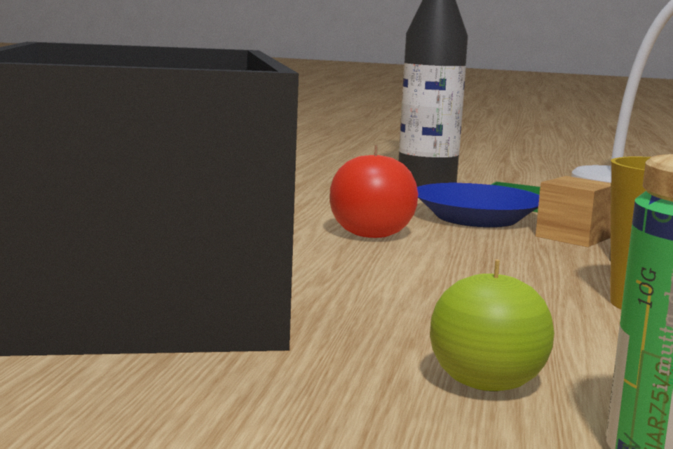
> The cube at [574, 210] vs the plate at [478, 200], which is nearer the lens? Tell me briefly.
Looks like the cube.
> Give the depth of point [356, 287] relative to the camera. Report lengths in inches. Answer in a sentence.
That's 26.9 inches.
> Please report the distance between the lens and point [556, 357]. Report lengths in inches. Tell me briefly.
22.0 inches from the camera.
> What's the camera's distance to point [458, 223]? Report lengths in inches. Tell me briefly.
Maybe 35.7 inches.
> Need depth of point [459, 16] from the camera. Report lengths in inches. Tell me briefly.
42.1 inches from the camera.
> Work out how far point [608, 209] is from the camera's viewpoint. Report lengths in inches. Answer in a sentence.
The camera is 33.9 inches from point [608, 209].
